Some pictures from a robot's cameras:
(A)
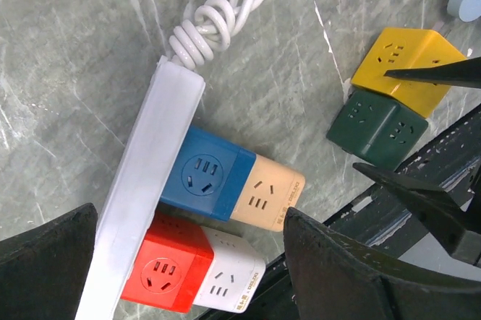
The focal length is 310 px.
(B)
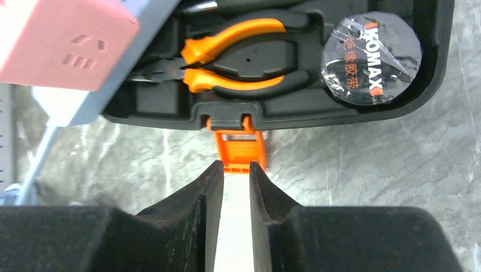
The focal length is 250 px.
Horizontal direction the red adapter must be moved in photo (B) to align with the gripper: right.
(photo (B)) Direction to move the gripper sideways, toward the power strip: left.
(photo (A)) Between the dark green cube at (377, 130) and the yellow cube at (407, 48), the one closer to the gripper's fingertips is the dark green cube.
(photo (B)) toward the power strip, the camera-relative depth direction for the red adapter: farther
